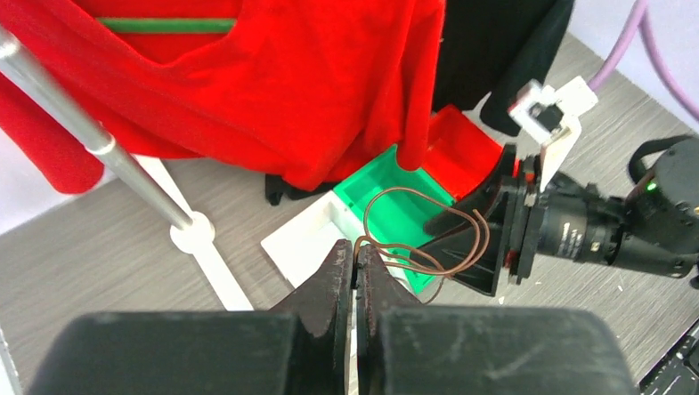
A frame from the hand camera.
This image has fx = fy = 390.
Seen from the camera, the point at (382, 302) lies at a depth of 8.5 cm.
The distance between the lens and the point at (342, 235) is 59.0 cm.
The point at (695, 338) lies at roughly 52.9 cm from the camera.
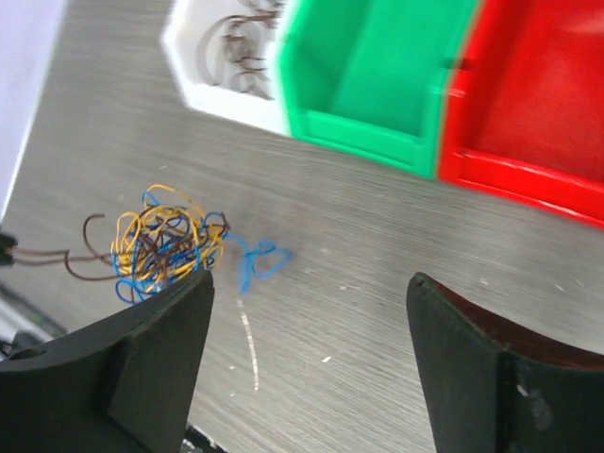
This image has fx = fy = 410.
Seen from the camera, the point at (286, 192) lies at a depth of 36.0 cm.
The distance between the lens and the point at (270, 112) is 32.4 cm.
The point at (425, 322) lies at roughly 12.3 cm from the camera.
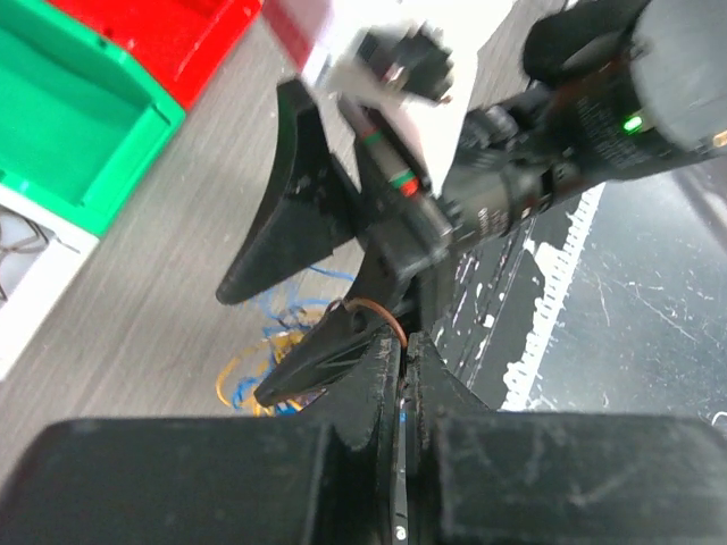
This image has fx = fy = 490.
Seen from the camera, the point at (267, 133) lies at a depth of 46.0 cm.
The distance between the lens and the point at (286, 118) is 20.2 cm.
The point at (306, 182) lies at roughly 22.0 cm from the camera.
